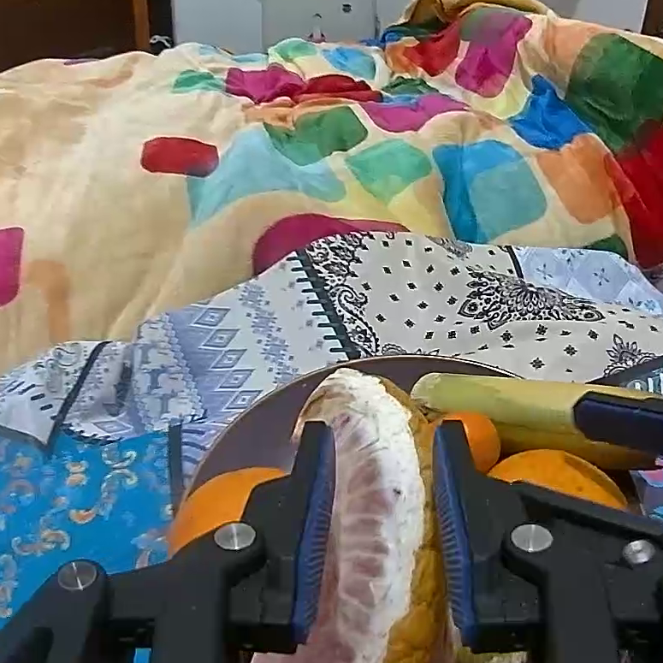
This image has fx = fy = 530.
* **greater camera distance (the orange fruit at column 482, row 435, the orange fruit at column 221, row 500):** the orange fruit at column 482, row 435
